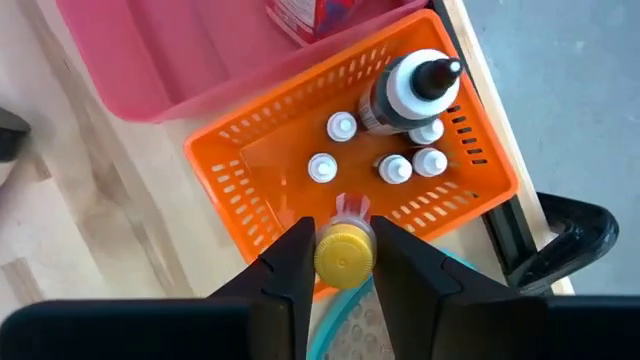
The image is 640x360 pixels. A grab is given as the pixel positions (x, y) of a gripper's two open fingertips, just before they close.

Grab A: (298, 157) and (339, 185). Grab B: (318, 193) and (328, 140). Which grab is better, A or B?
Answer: A

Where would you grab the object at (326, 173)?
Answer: [[289, 133], [349, 203]]

